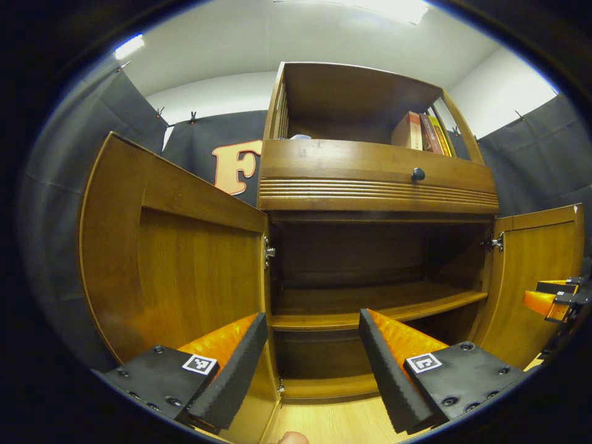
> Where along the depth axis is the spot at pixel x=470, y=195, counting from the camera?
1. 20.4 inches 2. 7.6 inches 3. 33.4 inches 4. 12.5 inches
4.
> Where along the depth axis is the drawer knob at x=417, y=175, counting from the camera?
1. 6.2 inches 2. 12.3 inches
2.
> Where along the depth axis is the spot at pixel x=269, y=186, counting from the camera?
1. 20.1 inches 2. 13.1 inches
2.
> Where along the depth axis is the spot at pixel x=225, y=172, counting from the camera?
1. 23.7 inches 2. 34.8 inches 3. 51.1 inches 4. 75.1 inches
2.
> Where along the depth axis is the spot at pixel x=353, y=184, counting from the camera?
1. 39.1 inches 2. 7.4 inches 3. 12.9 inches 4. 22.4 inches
3.
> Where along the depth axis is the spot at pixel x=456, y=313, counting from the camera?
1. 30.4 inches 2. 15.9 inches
2.
